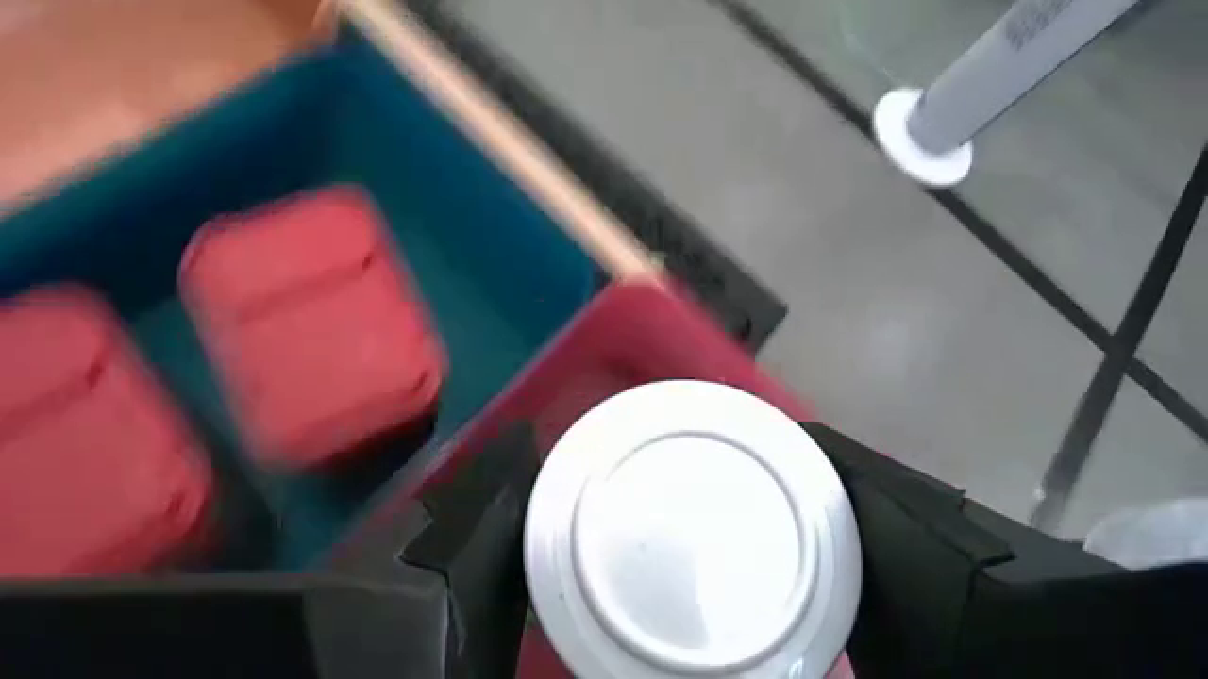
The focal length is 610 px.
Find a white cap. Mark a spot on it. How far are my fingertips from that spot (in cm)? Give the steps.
Where the fingertips would meet: at (671, 446), depth: about 10.9 cm
White cap: at (565, 564), depth: about 8.2 cm
Ahead = object depth - fingertip depth = 8.2 - 10.9 = -2.7 cm
Right of the fingertips: about -1.7 cm
Down from the fingertips: about 1.1 cm
Straight-line distance = sqrt(ahead^2 + right^2 + down^2) = sqrt((-2.7)^2 + (-1.7)^2 + 1.1^2) = 3.4 cm
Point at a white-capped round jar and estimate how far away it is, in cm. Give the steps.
Pixel: (689, 529)
Opposite edges: (523, 529), (857, 529)
Apparent span = 857 - 523 = 334 px
Real span: about 4.5 cm
Depth = focal length * real span / apparent span = 610 * 4.5 / 334 = 8.2 cm
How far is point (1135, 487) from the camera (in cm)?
137.0
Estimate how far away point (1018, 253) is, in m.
1.531
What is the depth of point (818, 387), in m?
1.265
